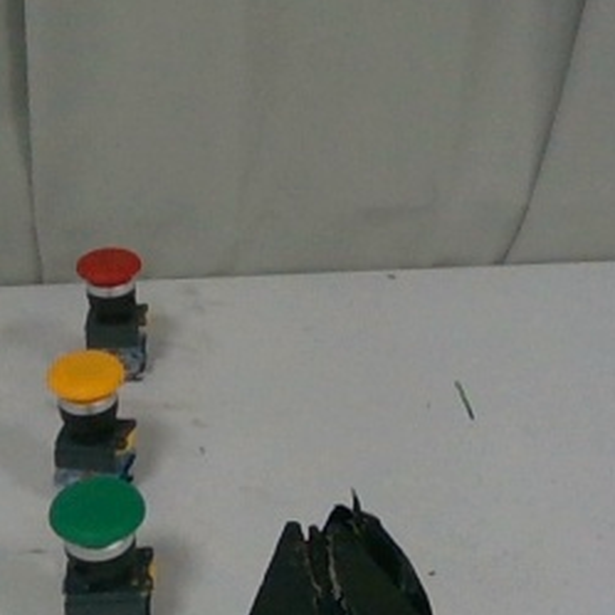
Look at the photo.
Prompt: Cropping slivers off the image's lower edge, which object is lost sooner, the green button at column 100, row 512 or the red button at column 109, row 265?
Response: The green button.

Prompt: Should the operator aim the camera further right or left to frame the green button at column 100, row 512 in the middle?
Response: Left.

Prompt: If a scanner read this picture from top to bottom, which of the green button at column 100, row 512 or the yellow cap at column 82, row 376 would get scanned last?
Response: The green button.

